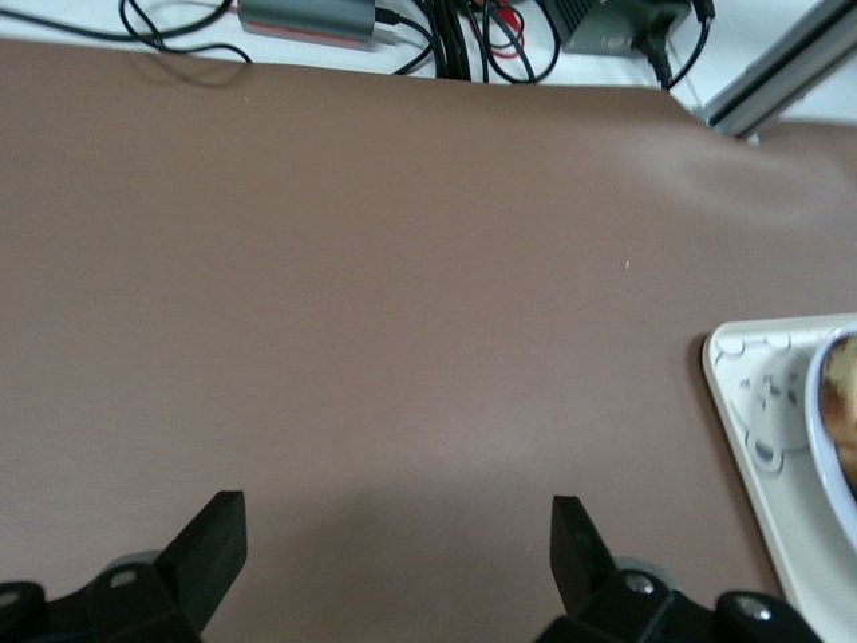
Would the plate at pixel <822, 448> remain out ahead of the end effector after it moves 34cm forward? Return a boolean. False
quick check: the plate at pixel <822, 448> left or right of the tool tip Right.
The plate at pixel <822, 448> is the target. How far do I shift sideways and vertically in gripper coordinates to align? Right: 27.4cm, down: 3.5cm.
